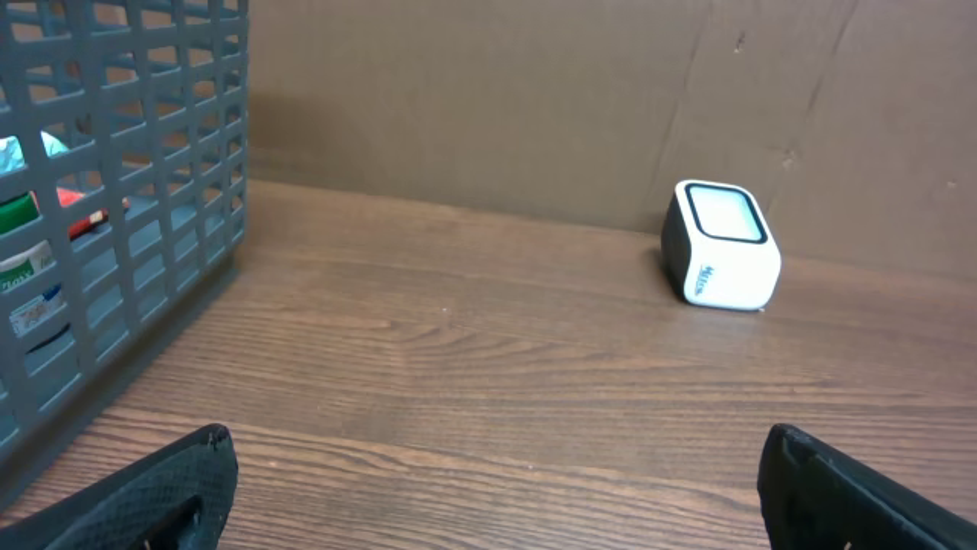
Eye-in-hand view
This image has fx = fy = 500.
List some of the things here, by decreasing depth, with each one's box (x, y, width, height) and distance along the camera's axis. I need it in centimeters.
white cube device: [661, 180, 121, 130]; 46.2 cm
gray plastic basket: [0, 0, 247, 506]; 32.0 cm

